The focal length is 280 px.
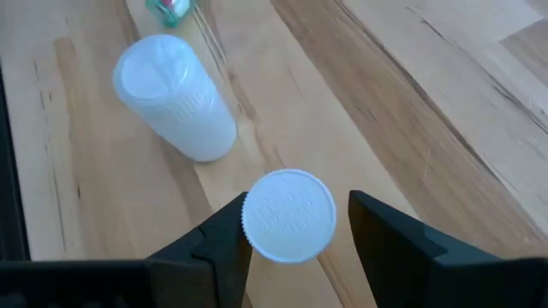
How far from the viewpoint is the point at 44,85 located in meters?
0.177

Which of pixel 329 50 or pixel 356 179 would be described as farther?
pixel 329 50

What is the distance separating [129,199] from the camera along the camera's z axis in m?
0.147

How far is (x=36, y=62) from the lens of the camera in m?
0.184

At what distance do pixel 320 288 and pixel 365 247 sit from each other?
4.8cm

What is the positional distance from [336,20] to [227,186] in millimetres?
122

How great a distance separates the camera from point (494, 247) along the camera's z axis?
125 mm

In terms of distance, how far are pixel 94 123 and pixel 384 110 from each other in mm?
168

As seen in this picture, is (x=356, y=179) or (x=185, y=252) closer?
(x=185, y=252)

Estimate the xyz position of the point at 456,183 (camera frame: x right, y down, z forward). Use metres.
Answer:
(0.087, 0.014, 0.135)

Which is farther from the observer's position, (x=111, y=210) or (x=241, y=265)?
(x=111, y=210)

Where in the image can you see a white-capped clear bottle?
[288,213]

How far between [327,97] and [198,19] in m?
0.103

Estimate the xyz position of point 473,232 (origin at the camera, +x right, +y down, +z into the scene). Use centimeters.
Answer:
(9.0, 3.6, 12.8)

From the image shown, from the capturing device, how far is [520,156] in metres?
0.137

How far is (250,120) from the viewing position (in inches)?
6.12

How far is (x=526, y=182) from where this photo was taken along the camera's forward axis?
133 mm

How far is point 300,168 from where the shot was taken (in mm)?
144
